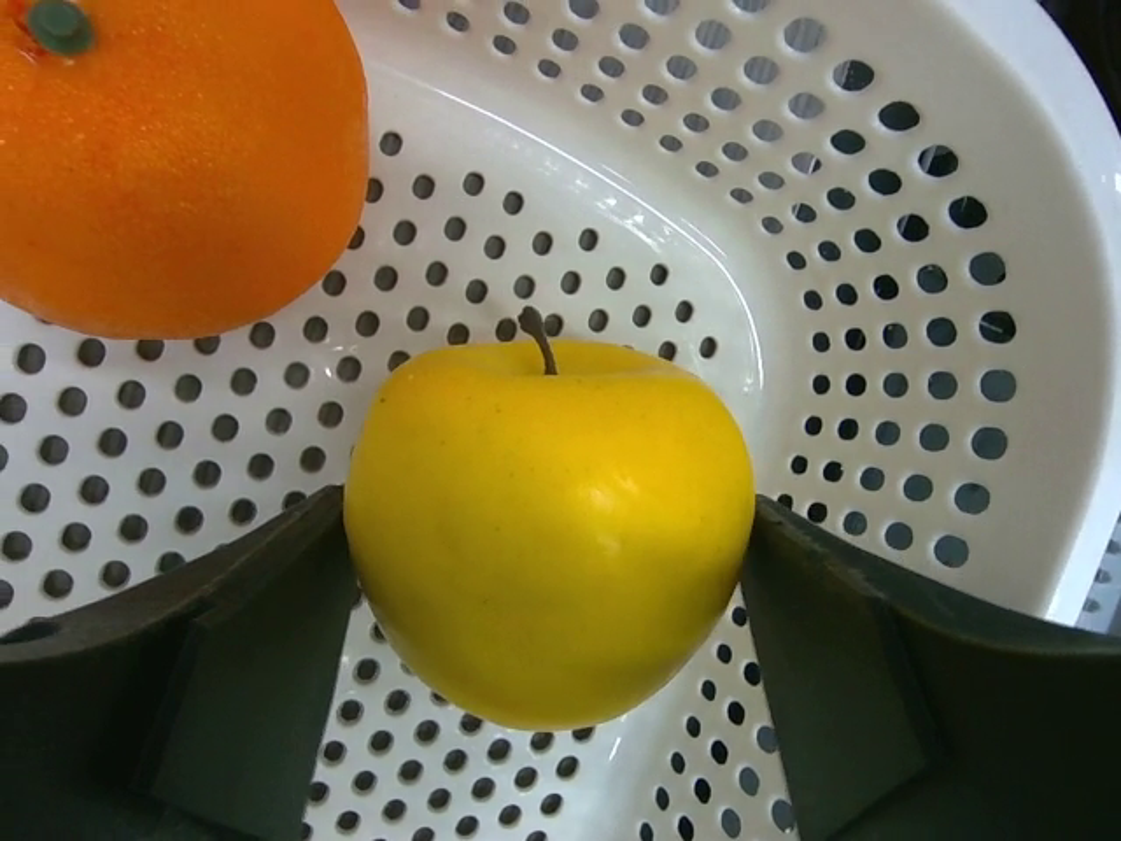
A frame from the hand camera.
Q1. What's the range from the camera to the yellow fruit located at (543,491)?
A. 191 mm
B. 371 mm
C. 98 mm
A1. C

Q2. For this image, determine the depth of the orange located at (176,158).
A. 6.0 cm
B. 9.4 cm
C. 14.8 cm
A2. B

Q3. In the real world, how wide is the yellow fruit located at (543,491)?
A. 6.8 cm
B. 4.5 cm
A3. A

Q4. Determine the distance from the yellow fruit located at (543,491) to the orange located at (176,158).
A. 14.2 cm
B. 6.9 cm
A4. B

